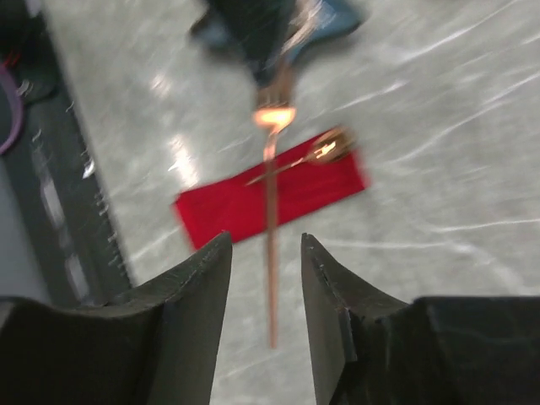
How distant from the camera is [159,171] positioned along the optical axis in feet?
1.48

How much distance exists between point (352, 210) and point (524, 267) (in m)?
0.24

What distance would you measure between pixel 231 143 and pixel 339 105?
153mm

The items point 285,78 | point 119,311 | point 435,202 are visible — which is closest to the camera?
point 119,311

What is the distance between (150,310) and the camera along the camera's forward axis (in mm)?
66

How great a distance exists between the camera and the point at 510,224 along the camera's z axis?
43.2cm

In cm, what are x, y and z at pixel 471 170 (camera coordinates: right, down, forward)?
(25.8, -4.0, 43.5)

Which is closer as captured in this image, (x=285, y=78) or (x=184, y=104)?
(x=285, y=78)

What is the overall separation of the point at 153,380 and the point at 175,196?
15.86 inches

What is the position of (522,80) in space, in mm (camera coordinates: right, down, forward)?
(326, -159, 434)

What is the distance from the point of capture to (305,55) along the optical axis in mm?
446

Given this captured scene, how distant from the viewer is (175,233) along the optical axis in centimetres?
44.9

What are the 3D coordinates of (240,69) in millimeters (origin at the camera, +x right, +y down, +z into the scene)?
(-48, -178, 449)

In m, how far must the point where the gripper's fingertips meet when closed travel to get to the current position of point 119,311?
0.09

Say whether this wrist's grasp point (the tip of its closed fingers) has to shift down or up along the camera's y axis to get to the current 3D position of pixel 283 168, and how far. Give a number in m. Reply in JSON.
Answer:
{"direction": "up", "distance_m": 0.060}

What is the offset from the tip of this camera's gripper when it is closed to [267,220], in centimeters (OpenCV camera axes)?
(-0.5, 0.7, 27.7)

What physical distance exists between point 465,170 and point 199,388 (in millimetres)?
446

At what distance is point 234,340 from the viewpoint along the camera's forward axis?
44.3 cm

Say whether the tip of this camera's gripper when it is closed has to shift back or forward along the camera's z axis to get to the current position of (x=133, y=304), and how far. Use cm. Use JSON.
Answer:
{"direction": "back", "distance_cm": 7.7}

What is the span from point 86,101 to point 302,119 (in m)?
0.30

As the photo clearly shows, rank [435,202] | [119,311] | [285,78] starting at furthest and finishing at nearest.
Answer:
[435,202]
[285,78]
[119,311]

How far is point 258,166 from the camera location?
1.437 feet

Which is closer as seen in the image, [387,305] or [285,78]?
[387,305]

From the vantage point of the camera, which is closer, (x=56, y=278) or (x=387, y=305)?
(x=387, y=305)

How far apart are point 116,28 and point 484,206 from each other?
0.56m

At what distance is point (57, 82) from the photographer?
45.5 cm

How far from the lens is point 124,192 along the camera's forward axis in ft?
1.49
